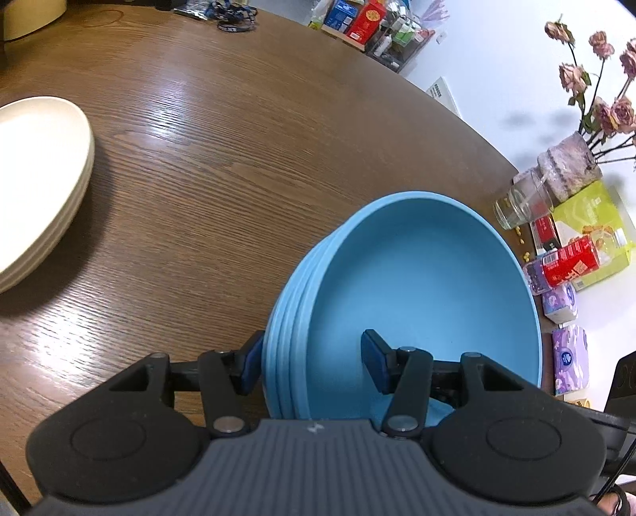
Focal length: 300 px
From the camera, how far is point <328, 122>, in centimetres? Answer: 35.4 centimetres.
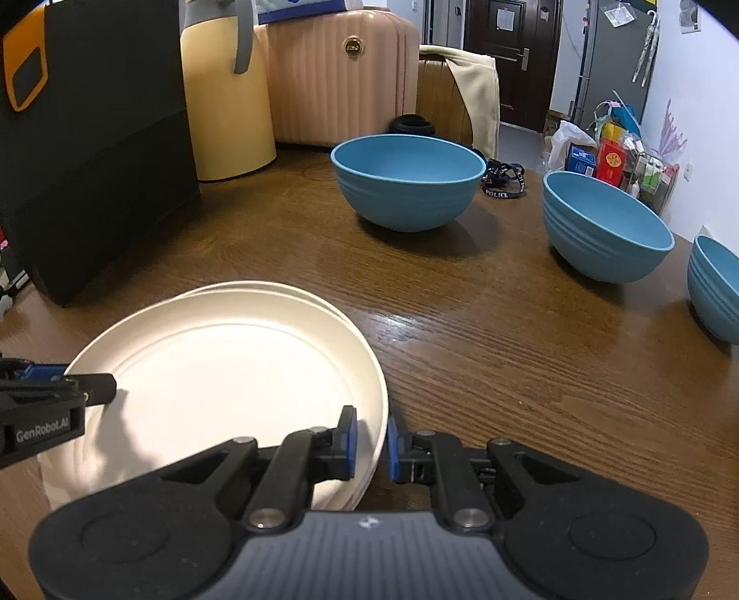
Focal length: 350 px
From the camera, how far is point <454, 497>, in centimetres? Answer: 5.9 centimetres.
